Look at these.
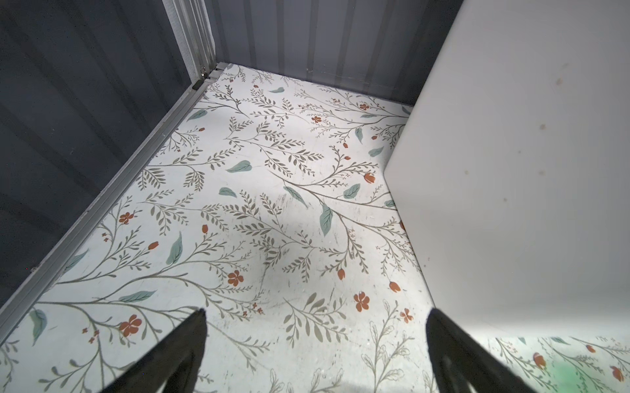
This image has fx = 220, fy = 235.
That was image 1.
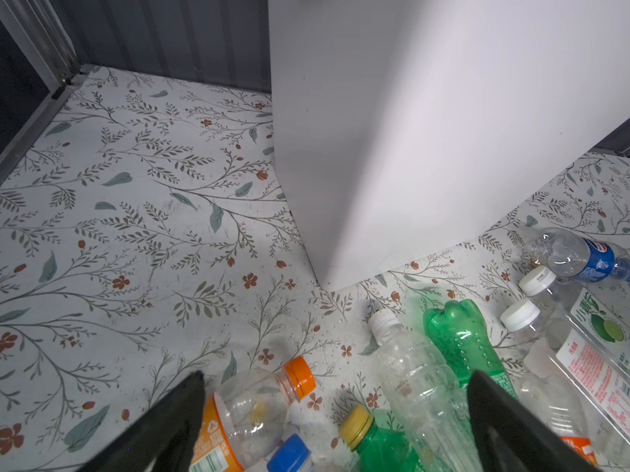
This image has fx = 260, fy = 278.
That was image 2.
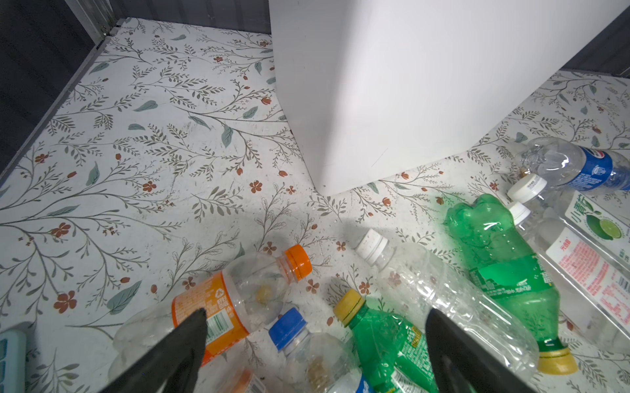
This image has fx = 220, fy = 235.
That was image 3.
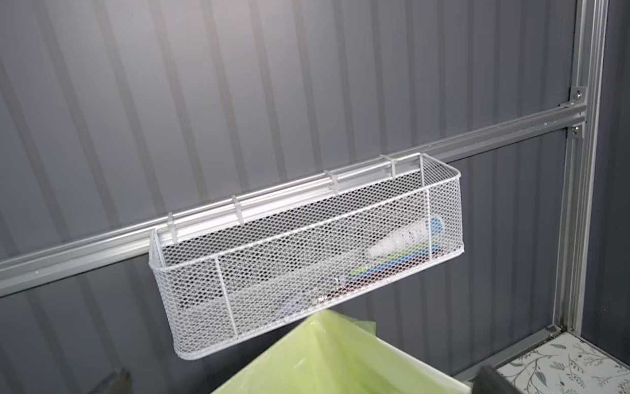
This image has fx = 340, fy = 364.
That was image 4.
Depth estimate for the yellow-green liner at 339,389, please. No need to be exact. The camera is 47 cm from the yellow-green liner at 339,389.
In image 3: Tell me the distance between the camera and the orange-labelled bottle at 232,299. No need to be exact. That's 17 cm.
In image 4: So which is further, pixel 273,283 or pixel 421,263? Pixel 421,263, it's more distant.
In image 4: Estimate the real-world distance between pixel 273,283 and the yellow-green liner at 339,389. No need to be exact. 19 cm or so.
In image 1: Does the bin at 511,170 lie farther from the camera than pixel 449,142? nope
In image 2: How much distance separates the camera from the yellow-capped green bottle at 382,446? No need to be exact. Roughly 22 cm.
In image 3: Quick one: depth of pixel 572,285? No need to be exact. The camera is 23 cm from pixel 572,285.
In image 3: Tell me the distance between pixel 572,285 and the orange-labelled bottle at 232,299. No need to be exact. I'd say 34 cm.
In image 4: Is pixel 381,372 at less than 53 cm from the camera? yep
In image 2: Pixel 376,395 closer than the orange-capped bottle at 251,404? nope
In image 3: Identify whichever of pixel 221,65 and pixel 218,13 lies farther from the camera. Pixel 218,13, I'd say.
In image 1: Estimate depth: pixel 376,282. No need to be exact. About 23 cm.
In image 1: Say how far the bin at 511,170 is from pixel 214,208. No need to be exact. Close to 27 cm.
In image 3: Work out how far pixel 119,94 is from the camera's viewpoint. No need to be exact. Close to 33 cm.
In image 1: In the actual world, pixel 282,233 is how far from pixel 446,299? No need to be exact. Around 17 cm, point to point.
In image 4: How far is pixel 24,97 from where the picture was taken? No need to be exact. Roughly 35 cm.
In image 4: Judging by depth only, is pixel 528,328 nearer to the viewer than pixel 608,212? nope
